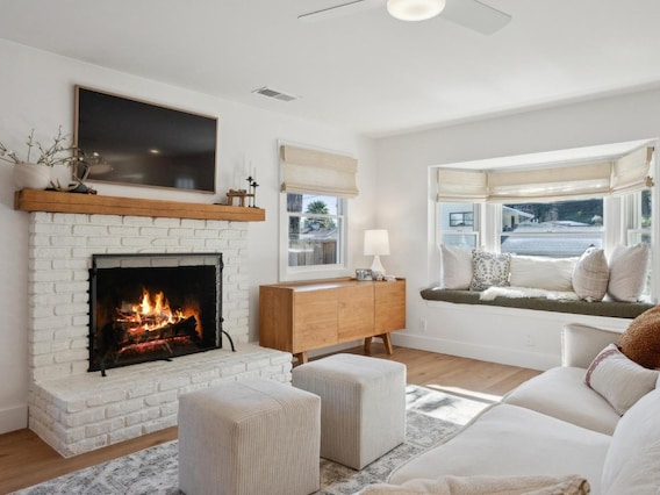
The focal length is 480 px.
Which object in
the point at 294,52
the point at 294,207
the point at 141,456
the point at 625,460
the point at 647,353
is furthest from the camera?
the point at 294,207

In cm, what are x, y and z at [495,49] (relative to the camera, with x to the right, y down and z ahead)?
(108, -129, 310)

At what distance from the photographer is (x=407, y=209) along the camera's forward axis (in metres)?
5.55

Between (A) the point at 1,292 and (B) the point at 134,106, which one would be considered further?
(B) the point at 134,106

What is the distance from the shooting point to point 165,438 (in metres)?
2.93

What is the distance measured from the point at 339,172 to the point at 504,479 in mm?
4578

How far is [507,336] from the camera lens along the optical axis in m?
4.72

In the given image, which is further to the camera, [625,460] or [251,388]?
[251,388]

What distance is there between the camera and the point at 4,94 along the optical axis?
303 cm

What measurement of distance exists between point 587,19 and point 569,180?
255 cm

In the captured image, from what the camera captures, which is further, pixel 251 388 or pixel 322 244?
pixel 322 244

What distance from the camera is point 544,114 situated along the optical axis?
4.47m

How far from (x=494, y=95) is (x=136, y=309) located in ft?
11.3

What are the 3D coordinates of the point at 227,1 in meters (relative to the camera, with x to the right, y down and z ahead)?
(-0.54, -1.30, 2.53)

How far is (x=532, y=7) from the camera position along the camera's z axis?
2.55 m

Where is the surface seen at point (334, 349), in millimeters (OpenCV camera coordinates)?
(45, 1111, 5207)

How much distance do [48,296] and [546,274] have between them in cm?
442

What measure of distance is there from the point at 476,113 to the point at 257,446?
3816mm

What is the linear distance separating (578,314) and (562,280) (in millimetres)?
646

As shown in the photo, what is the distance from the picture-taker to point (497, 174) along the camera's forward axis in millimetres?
5477

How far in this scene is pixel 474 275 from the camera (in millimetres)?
5219

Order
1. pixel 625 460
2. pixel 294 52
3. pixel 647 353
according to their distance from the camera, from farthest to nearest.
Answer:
1. pixel 294 52
2. pixel 647 353
3. pixel 625 460

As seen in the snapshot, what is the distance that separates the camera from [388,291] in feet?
16.6
